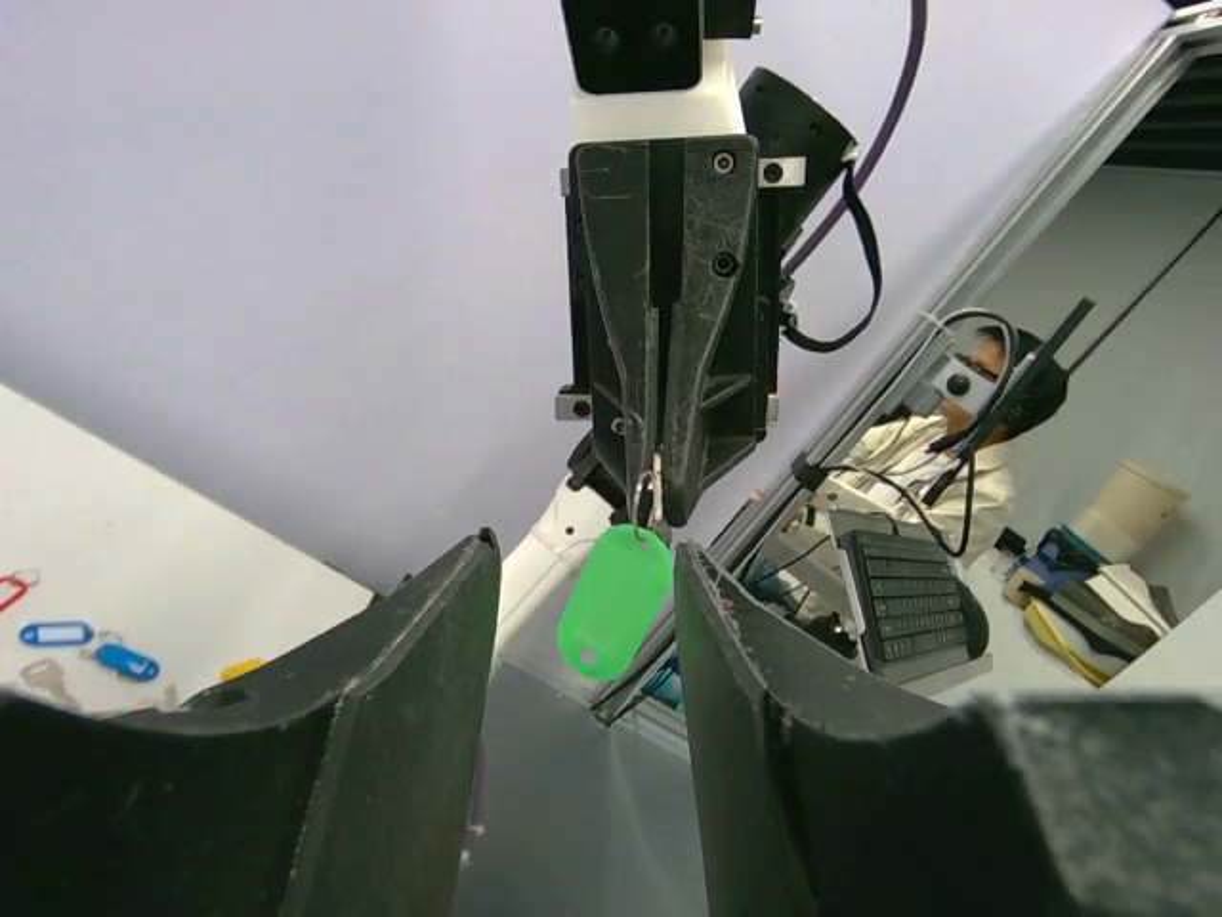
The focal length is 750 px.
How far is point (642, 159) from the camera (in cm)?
22.8
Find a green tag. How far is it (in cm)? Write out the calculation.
Pixel: (625, 581)
Edges: (581, 671), (650, 532)
Size in pixels = sqrt((650 - 581)^2 + (671 - 532)^2) = 155 px
Physical size ≈ 4.0 cm
Distance from the camera = focal length * physical size / size in pixels = 750 * 4.0 / 155 = 19.4 cm
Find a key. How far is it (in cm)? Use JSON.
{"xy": [44, 677], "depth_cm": 55.2}
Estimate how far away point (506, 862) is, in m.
0.68
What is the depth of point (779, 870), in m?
0.06
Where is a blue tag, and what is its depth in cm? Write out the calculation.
Pixel: (111, 658)
Edges: (97, 649), (154, 675)
Size in pixels = sqrt((154 - 97)^2 + (675 - 649)^2) = 63 px
Physical size ≈ 4.8 cm
Distance from the camera = focal length * physical size / size in pixels = 750 * 4.8 / 63 = 57.1 cm
